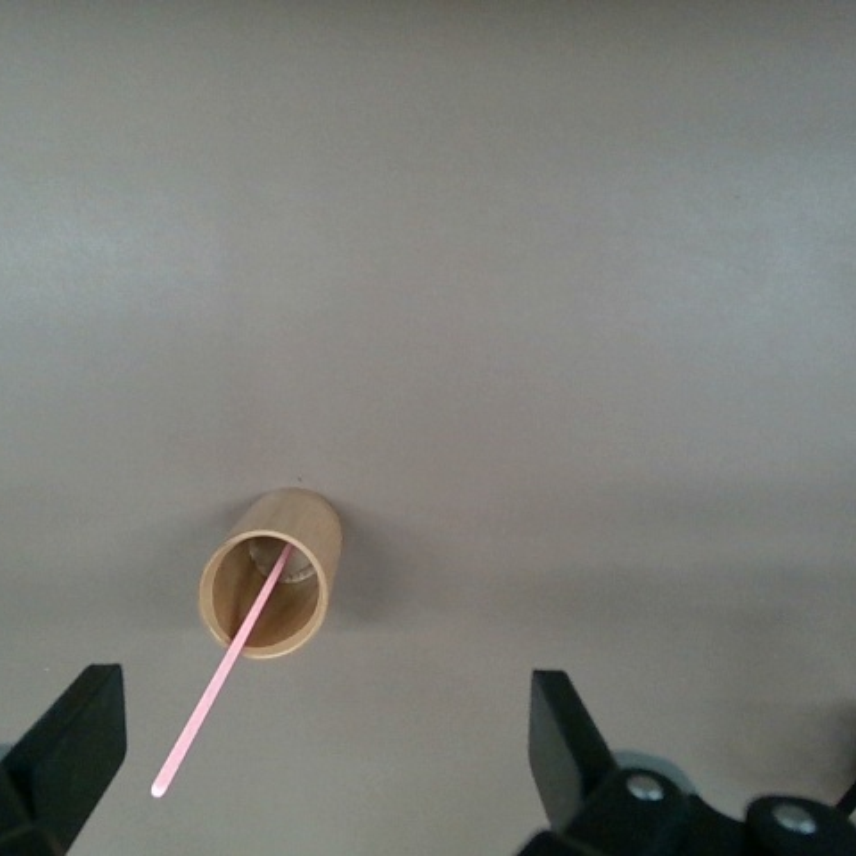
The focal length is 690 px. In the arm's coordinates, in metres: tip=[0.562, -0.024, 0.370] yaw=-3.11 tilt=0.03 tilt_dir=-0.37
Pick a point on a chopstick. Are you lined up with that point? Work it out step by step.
Chopstick: at (202, 714)
Spot straight below the gripper: (373, 459)
Gap right in the image ≈ -0.093 m
Gap up in the image ≈ -0.120 m
Image right, in the arm's axes = (cos(yaw), sin(yaw)) = (cos(-3.11), sin(-3.11)) = (-1.000, -0.032)
Image up, in the arm's axes = (-sin(yaw), cos(yaw)) = (0.032, -1.000)
Move = gap right × image right + gap up × image up = -0.093 × (-1.000, -0.032) + (-0.120) × (0.032, -1.000) = (0.089, 0.123) m
New position = tip + move = (0.562, -0.024) + (0.089, 0.123) = (0.651, 0.099) m
Distance to move = √(0.089² + 0.123²) = 0.152 m
Lined up (within 0.02 m)? 0.152 ≥ 0.02, so no
